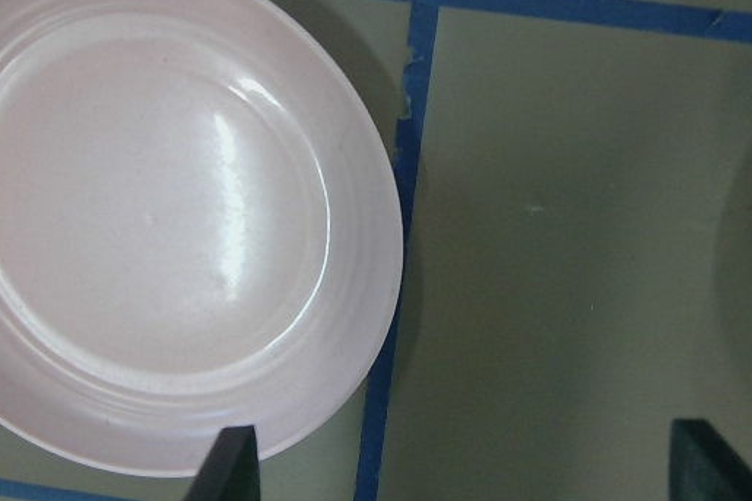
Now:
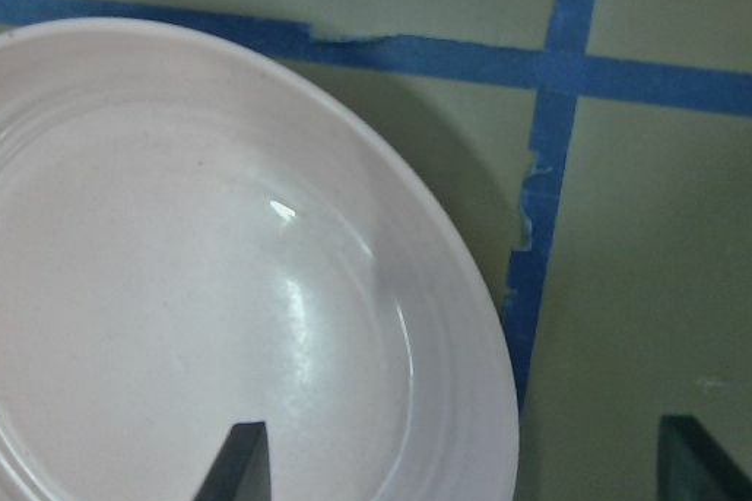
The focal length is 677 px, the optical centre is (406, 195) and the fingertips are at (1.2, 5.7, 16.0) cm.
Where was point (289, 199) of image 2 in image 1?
[235, 85]
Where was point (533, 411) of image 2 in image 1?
[416, 236]
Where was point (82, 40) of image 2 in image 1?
out of view
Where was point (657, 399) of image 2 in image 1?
[501, 222]
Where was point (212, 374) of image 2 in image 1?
[177, 226]
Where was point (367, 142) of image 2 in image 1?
[297, 36]
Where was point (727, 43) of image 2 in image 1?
out of view
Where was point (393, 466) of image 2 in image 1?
[316, 286]
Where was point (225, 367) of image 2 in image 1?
[187, 219]
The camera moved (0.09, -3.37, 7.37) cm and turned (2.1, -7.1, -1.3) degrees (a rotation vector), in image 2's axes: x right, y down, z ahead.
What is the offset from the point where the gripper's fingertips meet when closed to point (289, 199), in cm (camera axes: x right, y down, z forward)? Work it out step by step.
Same point in image 1: (235, 85)
Lens distortion: small
With the camera's turn undone = (235, 85) rotated by (-2.1, 7.1, 1.3) degrees = (325, 110)
Parallax in y = 110 - 199 = -89 px
Pixels from centre = 110 - 195 = -85 px
Depth = (focal length * move down - pixels from centre * move ahead) / parallax = (677 * (-3.37) - (-85) * 7.37) / (-89) = (-2281.49 - (-626.45)) / (-89) = -1655.04 / (-89) = 18.6 cm
Right of the camera = (x - centre x) * depth / focal length = (289 - 406) * 18.6 / 677 = -3.2 cm
Down from the camera = (y - centre y) * depth / focal length = (199 - 195) * 18.6 / 677 = 0.1 cm
Offset = (right, down, depth) - fingertips = (-3.2, 0.1, 18.6) - (1.2, 5.7, 16.0) = (-4.4, -5.6, 2.6) cm
Would closing now pinch that exact spot? no
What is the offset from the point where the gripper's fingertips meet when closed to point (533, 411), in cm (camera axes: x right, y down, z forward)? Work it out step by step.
Same point in image 1: (416, 236)
Lens distortion: small
With the camera's turn undone = (416, 236) rotated by (-2.1, 7.1, 1.3) degrees = (499, 263)
Parallax in y = 263 - 411 = -148 px
Pixels from centre = 263 - 195 = 68 px
Depth = (focal length * move down - pixels from centre * move ahead) / parallax = (677 * (-3.37) - 68 * 7.37) / (-148) = (-2281.49 - 501.16) / (-148) = -2782.65 / (-148) = 18.8 cm
Right of the camera = (x - centre x) * depth / focal length = (533 - 406) * 18.8 / 677 = 3.5 cm
Down from the camera = (y - centre y) * depth / focal length = (411 - 195) * 18.8 / 677 = 6.0 cm
Offset = (right, down, depth) - fingertips = (3.5, 6.0, 18.8) - (1.2, 5.7, 16.0) = (2.3, 0.3, 2.8) cm
Would closing now pinch that exact spot? no
